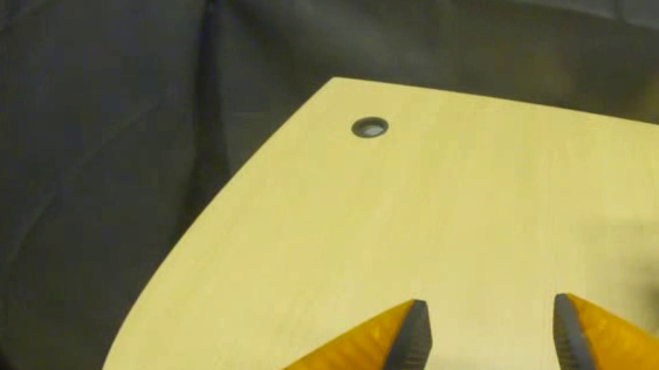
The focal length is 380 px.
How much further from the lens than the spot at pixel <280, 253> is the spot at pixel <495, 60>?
20.9 cm

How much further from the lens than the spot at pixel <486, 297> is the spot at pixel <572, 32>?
19.0 cm

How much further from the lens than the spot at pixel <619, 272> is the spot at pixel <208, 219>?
18.6 cm

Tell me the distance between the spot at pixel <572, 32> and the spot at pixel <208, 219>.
71.0 cm

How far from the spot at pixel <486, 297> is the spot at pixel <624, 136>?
44.5 cm

